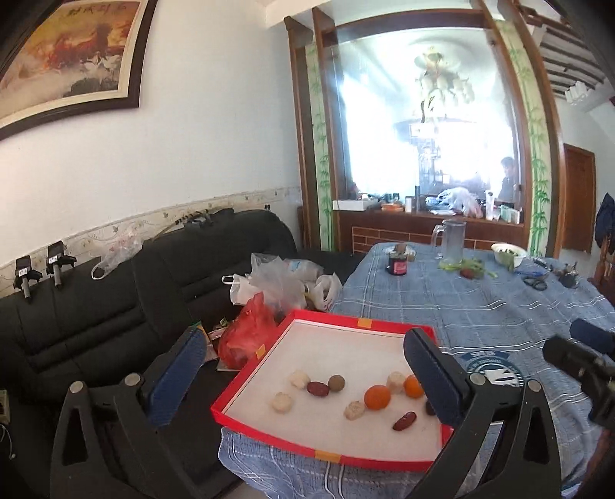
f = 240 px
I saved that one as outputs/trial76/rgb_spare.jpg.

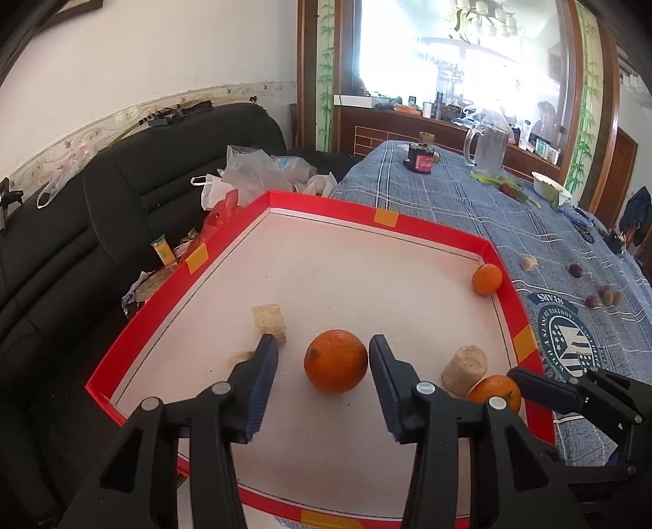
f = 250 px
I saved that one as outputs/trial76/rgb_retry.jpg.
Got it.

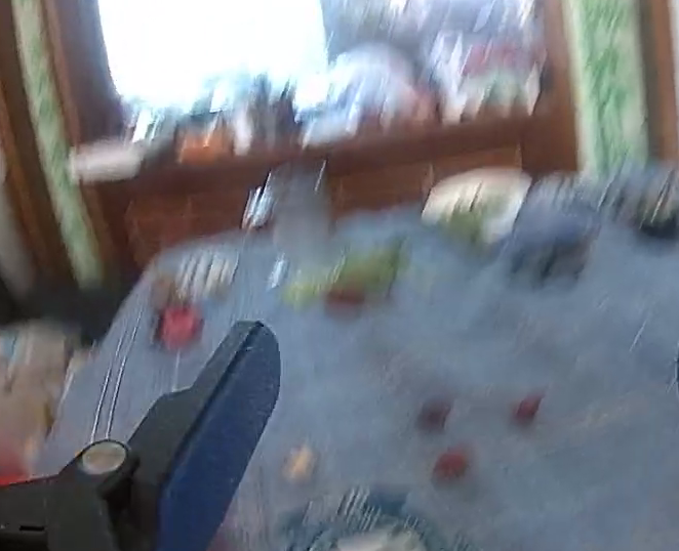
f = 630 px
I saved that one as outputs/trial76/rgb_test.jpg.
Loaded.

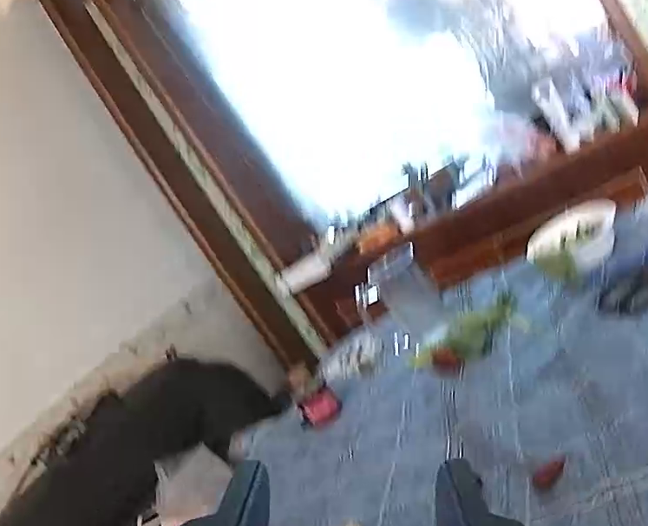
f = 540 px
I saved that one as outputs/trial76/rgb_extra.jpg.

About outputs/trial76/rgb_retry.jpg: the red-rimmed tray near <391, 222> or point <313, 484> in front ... point <313, 484>
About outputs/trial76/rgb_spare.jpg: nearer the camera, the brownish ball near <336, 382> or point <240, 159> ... brownish ball near <336, 382>
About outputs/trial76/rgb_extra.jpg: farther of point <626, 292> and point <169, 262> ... point <169, 262>
